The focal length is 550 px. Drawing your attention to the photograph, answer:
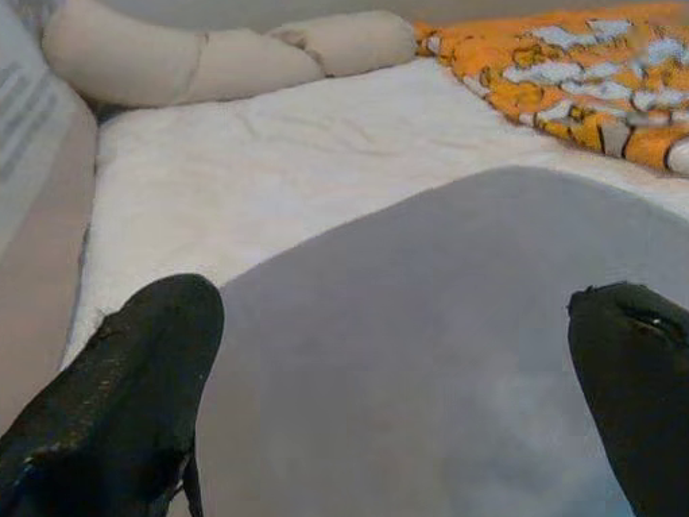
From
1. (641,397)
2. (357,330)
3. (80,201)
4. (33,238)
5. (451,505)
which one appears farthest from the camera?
(80,201)

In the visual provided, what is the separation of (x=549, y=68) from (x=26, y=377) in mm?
937

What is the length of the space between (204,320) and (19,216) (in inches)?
18.13

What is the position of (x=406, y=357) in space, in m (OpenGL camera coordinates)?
(0.026, -0.042, -0.231)

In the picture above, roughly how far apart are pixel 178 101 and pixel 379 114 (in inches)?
13.88

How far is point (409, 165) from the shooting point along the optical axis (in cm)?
71.8

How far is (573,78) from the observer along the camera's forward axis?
3.024 feet

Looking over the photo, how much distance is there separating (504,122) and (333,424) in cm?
69.9

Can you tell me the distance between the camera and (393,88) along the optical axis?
96.8 cm

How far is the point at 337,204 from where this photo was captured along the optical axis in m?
0.64

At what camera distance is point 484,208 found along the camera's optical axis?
325 millimetres

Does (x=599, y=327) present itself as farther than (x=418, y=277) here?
No

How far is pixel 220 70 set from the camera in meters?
0.96

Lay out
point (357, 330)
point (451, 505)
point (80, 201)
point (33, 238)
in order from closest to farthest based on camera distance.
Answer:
point (451, 505), point (357, 330), point (33, 238), point (80, 201)

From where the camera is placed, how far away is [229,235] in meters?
0.59

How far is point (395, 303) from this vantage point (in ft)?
0.83

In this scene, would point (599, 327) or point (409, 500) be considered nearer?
point (599, 327)

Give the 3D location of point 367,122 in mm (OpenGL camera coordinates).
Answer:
(35, 208, -849)

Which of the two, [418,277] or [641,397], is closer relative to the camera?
[641,397]

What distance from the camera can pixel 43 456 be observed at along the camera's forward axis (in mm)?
57

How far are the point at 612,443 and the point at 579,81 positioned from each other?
37.36 inches

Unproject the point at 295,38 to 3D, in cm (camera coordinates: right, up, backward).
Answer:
(-9.3, 42.0, -105.9)

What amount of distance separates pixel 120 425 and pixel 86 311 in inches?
18.19
